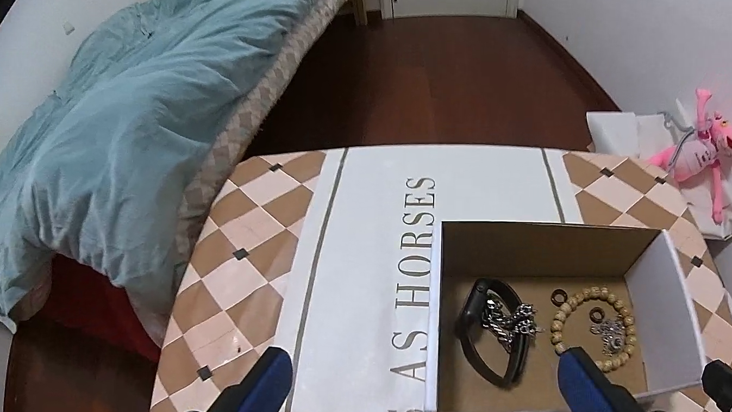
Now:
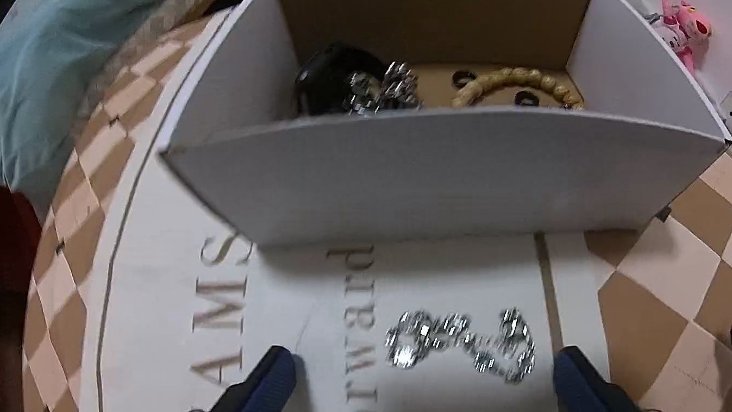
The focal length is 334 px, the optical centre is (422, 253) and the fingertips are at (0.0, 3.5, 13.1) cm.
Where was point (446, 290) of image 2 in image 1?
out of view
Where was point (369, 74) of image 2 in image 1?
[501, 297]
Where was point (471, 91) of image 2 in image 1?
[565, 312]
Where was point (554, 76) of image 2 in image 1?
[616, 288]
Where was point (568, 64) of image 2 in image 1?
[626, 274]
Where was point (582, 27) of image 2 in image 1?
[640, 260]
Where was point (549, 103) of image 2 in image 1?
[611, 314]
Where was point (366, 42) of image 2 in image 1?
[498, 264]
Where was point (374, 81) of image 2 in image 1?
[504, 304]
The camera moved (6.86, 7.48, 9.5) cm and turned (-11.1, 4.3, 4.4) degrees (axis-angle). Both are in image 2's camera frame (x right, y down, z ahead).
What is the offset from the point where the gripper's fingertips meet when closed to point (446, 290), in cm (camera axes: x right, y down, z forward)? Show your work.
Match in image 1: out of view, so can't triangulate
Depth ≈ 12.6 cm
Right of the camera = (x - centre x) * depth / focal length = (446 - 422) * 12.6 / 334 = 0.9 cm
Down from the camera = (y - centre y) * depth / focal length = (290 - 253) * 12.6 / 334 = 1.4 cm
From the fingertips = (right, down, depth) - fingertips = (0.9, 1.4, 12.6) - (0.0, 3.5, 13.1) = (0.9, -2.1, -0.5) cm
Between the fingers? no
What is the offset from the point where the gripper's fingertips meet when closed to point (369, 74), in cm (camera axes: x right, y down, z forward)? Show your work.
Match in image 1: (501, 297)
Lens distortion: too large to triangulate
Depth ≈ 15.2 cm
Right of the camera ≈ -2.7 cm
Down from the camera ≈ -9.2 cm
From the fingertips = (right, down, depth) - fingertips = (-2.7, -9.2, 15.2) - (0.0, 3.5, 13.1) = (-2.7, -12.7, 2.1) cm
Between the fingers? no
